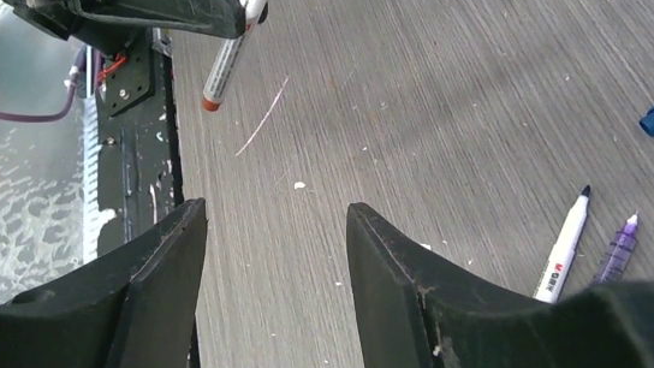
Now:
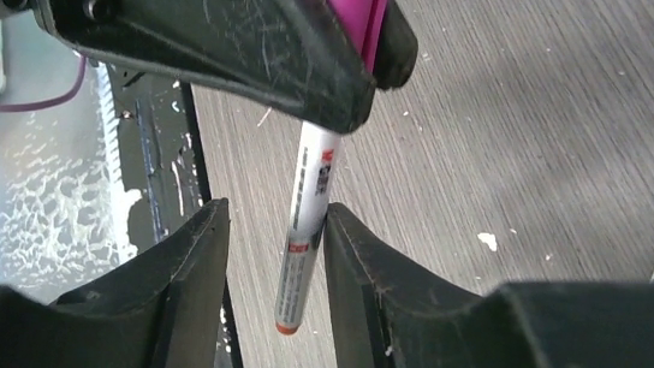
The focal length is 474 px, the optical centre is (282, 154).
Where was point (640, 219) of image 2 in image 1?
[536, 231]
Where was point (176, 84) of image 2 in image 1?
[162, 117]
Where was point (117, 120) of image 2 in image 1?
[99, 146]
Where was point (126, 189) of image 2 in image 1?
[101, 209]
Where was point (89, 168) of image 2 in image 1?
[63, 190]
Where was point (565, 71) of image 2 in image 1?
[486, 121]
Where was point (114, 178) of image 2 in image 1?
[89, 199]
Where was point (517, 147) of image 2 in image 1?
[450, 176]
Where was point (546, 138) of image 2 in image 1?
[471, 170]
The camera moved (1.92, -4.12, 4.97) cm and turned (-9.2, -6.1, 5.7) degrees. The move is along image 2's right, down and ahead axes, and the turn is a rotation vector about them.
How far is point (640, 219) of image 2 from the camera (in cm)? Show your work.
Same point in image 1: (536, 231)
Lens distortion: small
Without the rotation = (536, 231) rotated by (9.2, 6.1, -5.7) degrees = (605, 127)
Shift in y = 127 - 219 = -92 px
Pixels from centre = 127 - 154 = -27 px
Depth = (focal length * move down - pixels from centre * move ahead) / shift = (474 * (-4.12) - (-27) * 4.97) / (-92) = (-1952.88 - (-134.19)) / (-92) = -1818.69 / (-92) = 19.8 cm
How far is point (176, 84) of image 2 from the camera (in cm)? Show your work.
Same point in image 1: (162, 117)
Lens distortion: small
Without the rotation = (162, 117) rotated by (9.2, 6.1, -5.7) degrees = (205, 50)
Shift in y = 50 - 84 = -34 px
Pixels from centre = 50 - 154 = -104 px
Depth = (focal length * move down - pixels from centre * move ahead) / shift = (474 * (-4.12) - (-104) * 4.97) / (-34) = (-1952.88 - (-516.88)) / (-34) = -1436 / (-34) = 42.2 cm
